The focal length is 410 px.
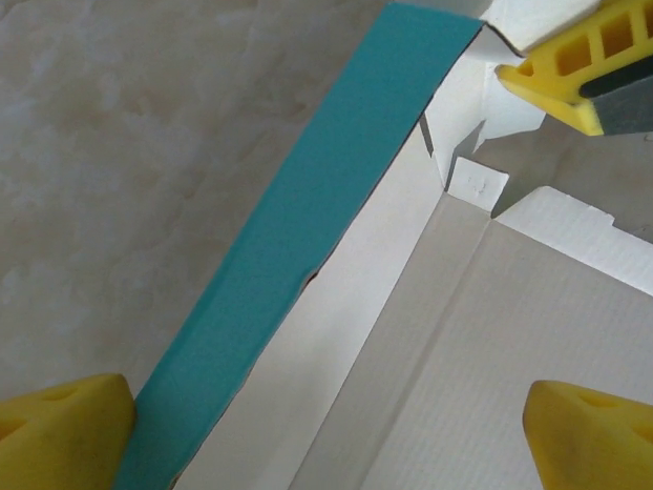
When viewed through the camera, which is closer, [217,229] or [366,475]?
[366,475]

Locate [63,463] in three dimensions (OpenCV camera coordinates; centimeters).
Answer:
(-4.6, 3.8, 7.1)

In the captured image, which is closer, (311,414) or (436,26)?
(436,26)

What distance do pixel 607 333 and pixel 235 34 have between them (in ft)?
0.853

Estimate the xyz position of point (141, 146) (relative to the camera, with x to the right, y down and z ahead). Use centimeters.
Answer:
(-11.2, -5.9, 24.9)

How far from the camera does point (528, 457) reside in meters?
0.191

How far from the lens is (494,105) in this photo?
170 mm

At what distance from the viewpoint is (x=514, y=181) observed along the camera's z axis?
0.695 feet

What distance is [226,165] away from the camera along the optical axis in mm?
238

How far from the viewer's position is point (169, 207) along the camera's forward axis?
23.9cm

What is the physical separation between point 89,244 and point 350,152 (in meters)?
0.210

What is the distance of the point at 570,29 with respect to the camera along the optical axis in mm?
124

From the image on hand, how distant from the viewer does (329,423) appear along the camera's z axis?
20.7cm

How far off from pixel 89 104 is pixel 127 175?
0.057 m

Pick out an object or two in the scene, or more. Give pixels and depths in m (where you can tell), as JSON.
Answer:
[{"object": "cardboard box", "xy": [499, 340], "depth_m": 0.201}, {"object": "teal wall", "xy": [310, 223]}]

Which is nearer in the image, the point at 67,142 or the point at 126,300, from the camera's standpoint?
the point at 126,300

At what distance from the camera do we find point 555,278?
201 mm

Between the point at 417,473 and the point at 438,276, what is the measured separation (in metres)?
0.096
